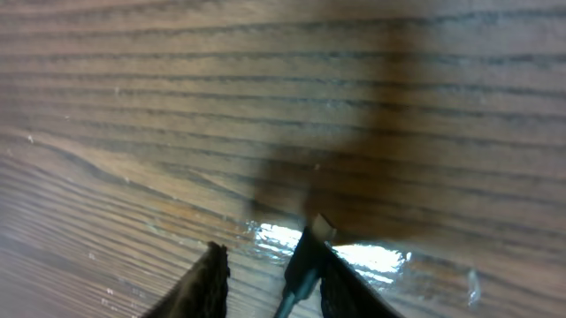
<question>How far is the spot at pixel (536, 115) from where the picture was taken, in cm?</question>
<answer>About 7.4 cm.</answer>
<question>What's the range from the camera to the spot at pixel (35, 77), in cm?</question>
<answer>It's about 12.1 cm away.</answer>
<question>whats closer to the camera the spot at pixel (161, 174) or the spot at pixel (484, 152)</question>
<answer>The spot at pixel (484, 152) is closest.</answer>
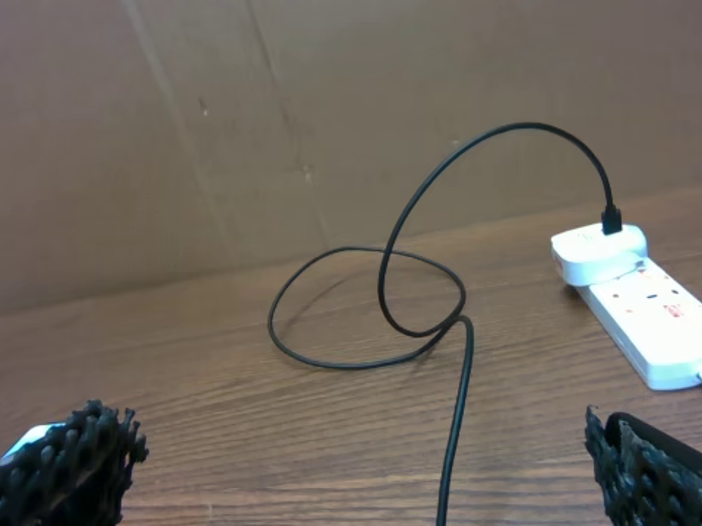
<question>How far is the spot at pixel (68, 60) from where the picture was taken, in cm?</question>
<answer>About 59.5 cm.</answer>
<question>What's the range from the camera to the spot at pixel (591, 500), in cm?</question>
<answer>It's about 25.1 cm away.</answer>
<question>whats closer to the camera the spot at pixel (666, 230) or the spot at pixel (429, 100)</question>
<answer>The spot at pixel (666, 230) is closest.</answer>
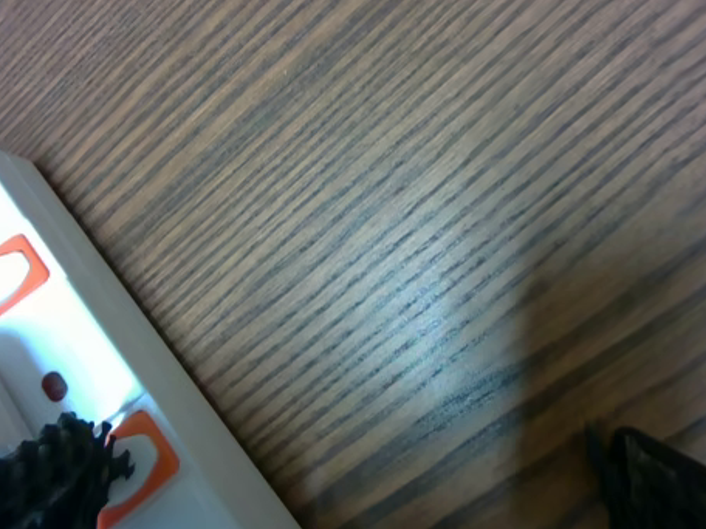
<question>How far is the spot at pixel (101, 359) from where the picture was taken, in cm?</question>
<answer>About 11.4 cm.</answer>
<question>What's the range from the camera to the spot at pixel (296, 122), in cm?</question>
<answer>It's about 12.6 cm away.</answer>
<question>whats closer to the camera the spot at pixel (16, 259) or the spot at pixel (646, 455)</question>
<answer>The spot at pixel (646, 455) is closest.</answer>
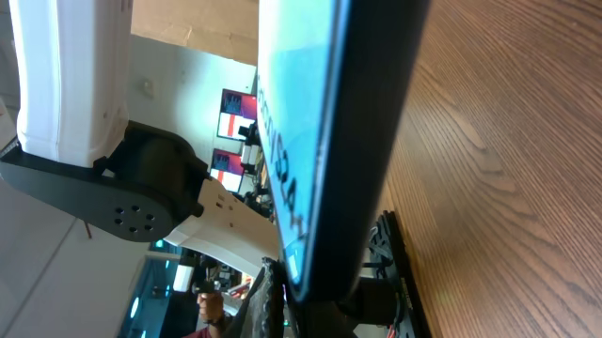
<question>How far is the spot at pixel (561, 314) from where the picture was taken, in cm?</question>
<answer>About 25.3 cm.</answer>
<question>What's the range from the camera to the spot at pixel (571, 22), in cm?</question>
<answer>It's about 29.2 cm away.</answer>
<question>whats closer to the camera the spot at pixel (198, 119) or the spot at pixel (202, 23)</question>
<answer>The spot at pixel (202, 23) is closest.</answer>
